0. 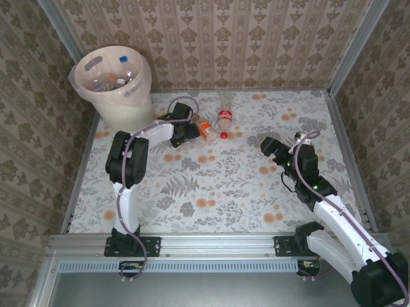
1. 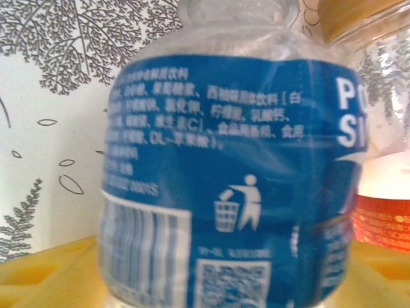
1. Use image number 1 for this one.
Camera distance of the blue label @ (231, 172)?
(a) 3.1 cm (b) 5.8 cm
(b) 5.8 cm
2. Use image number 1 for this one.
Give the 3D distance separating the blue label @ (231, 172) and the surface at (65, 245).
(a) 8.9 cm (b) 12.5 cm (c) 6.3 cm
(c) 6.3 cm
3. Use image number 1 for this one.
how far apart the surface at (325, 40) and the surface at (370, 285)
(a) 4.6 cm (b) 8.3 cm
(b) 8.3 cm
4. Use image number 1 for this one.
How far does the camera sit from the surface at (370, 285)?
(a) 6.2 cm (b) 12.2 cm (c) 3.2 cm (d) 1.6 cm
(a) 6.2 cm
